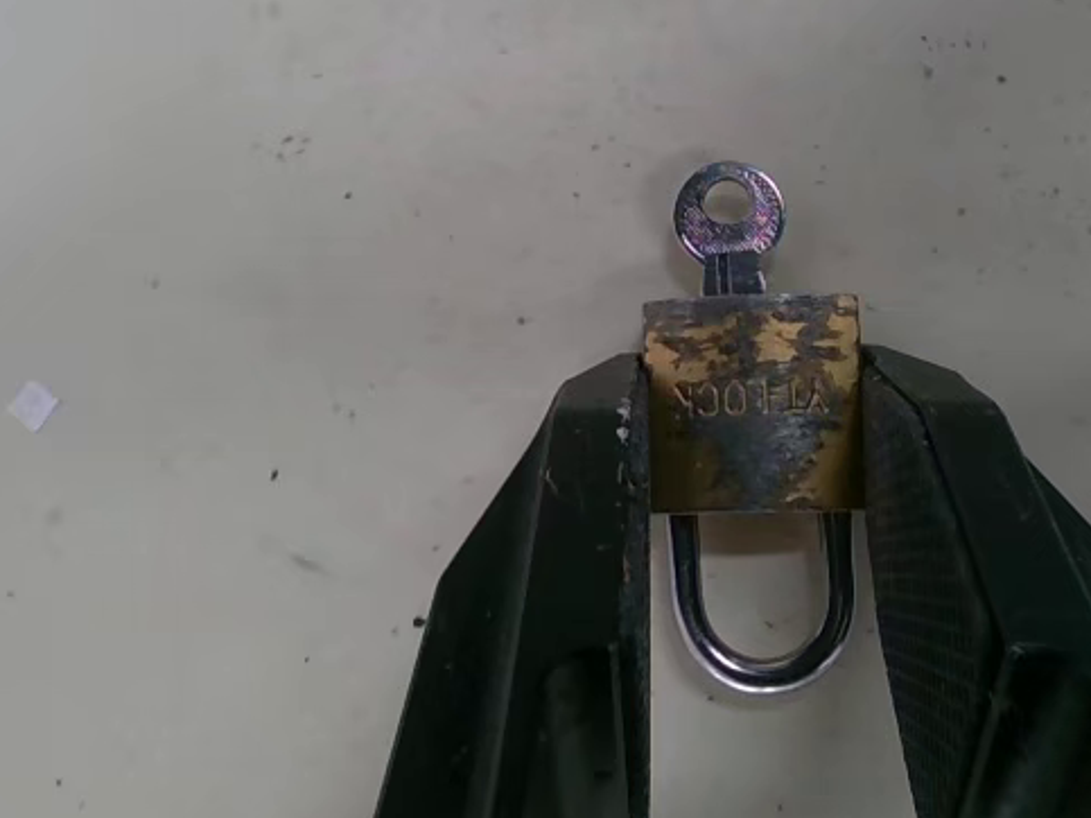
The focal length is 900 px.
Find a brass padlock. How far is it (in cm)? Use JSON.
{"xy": [751, 405], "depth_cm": 9.2}
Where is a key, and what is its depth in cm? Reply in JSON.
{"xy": [728, 218], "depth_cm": 10.9}
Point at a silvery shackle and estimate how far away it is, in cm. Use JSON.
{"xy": [757, 613], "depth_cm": 10.1}
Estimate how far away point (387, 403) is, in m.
0.109
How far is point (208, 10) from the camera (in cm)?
12.1
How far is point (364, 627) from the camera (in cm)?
10.4
